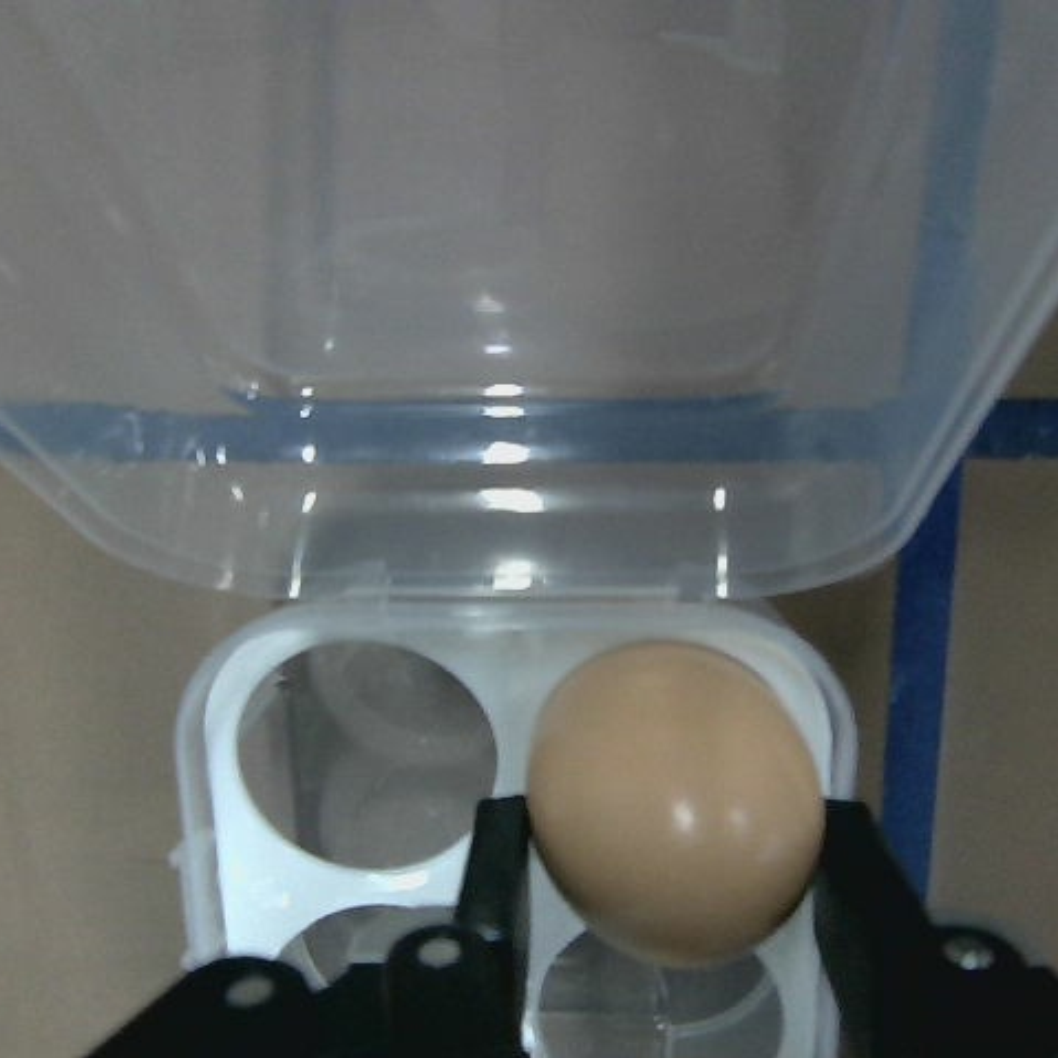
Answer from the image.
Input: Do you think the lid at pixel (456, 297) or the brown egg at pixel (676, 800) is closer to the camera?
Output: brown egg
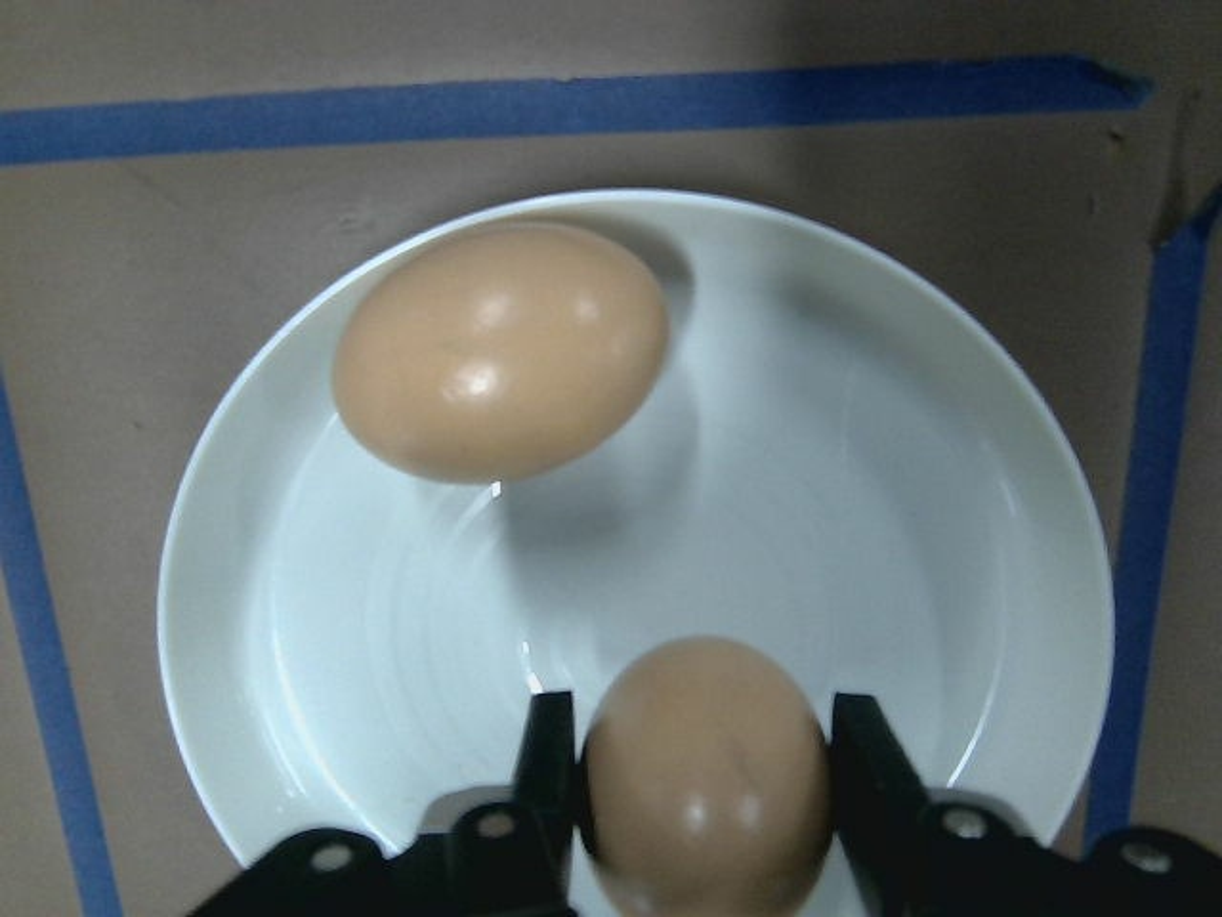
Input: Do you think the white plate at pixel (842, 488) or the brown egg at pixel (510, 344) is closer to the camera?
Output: brown egg
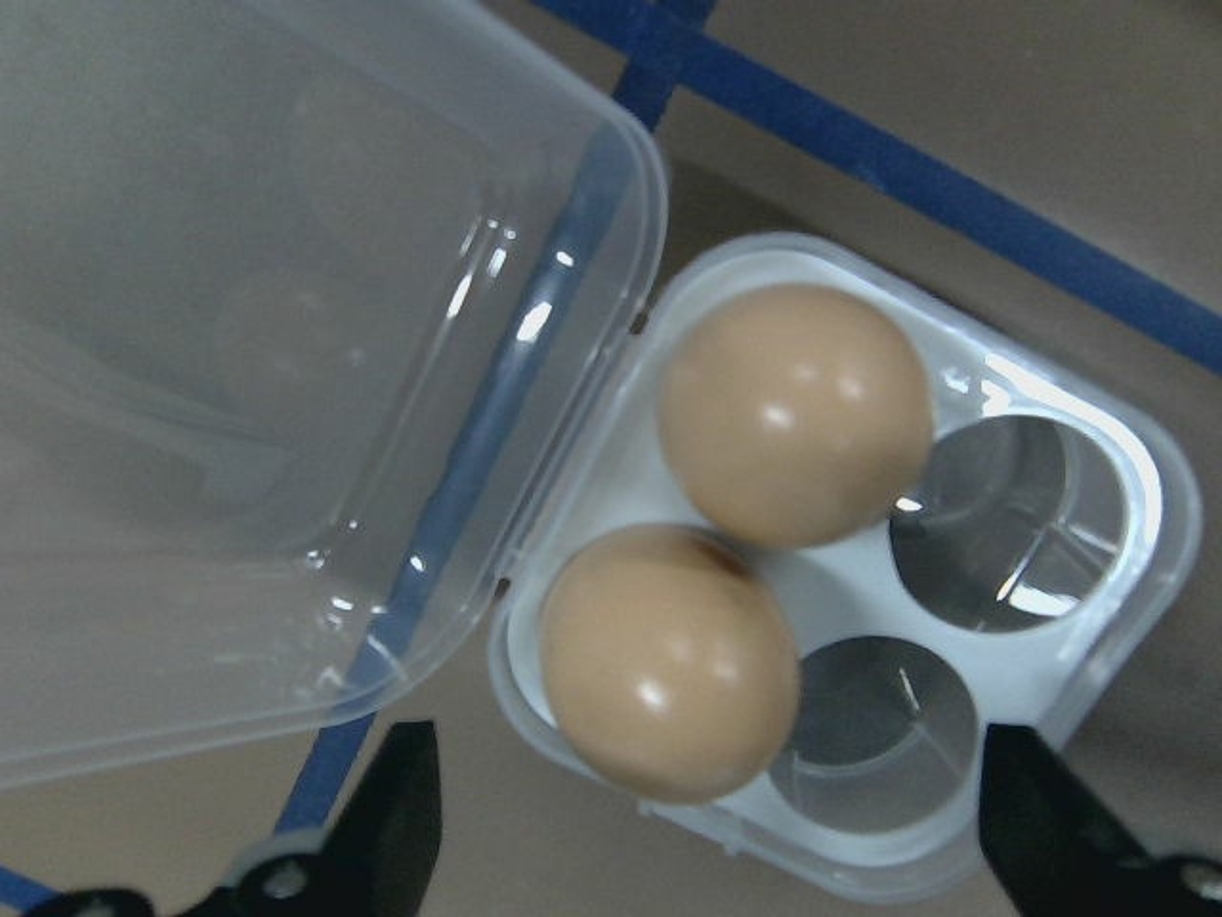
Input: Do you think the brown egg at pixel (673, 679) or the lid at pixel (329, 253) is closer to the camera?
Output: brown egg
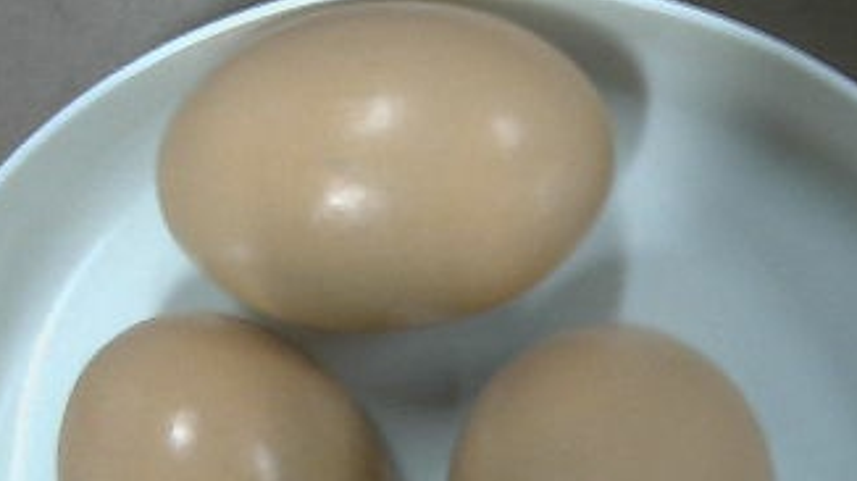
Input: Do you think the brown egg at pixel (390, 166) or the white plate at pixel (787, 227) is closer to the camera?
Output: brown egg
